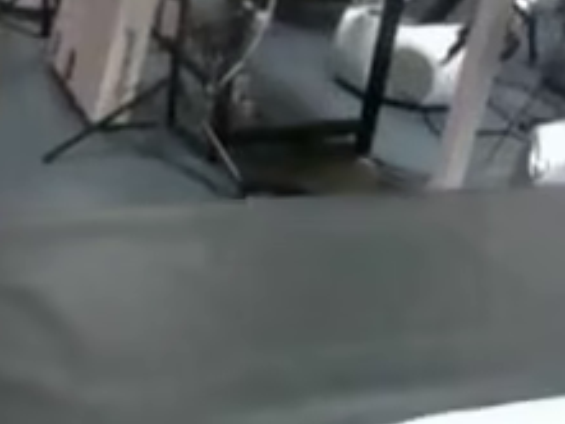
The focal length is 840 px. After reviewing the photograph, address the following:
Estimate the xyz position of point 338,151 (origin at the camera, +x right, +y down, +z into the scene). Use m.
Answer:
(0.158, -0.178, 2.637)

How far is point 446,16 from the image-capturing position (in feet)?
10.677

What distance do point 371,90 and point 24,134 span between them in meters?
1.051

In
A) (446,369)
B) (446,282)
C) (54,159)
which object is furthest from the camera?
(54,159)

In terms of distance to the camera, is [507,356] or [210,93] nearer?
[507,356]

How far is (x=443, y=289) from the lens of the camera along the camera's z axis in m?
0.497

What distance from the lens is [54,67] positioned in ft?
9.891

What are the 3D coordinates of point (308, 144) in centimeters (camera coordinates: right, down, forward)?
(6.7, -20.5, 266.6)

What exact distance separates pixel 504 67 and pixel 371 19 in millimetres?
863

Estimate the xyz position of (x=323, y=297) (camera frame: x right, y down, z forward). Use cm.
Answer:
(2.1, 4.7, 47.0)

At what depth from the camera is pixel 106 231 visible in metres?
0.492

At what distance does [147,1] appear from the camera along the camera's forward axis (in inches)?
94.02

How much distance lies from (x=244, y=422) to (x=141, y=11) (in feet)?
7.107

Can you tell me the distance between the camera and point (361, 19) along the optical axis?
3125mm

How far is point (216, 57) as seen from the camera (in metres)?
2.366

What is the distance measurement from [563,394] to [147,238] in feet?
0.768

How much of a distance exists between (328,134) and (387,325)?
2.289m

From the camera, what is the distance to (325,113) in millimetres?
2980

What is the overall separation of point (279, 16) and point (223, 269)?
11.761 ft

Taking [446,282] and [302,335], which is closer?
[302,335]

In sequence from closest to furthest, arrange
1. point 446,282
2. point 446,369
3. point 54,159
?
point 446,369 → point 446,282 → point 54,159

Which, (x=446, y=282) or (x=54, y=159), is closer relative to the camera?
(x=446, y=282)

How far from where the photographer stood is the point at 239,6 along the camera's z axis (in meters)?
2.239
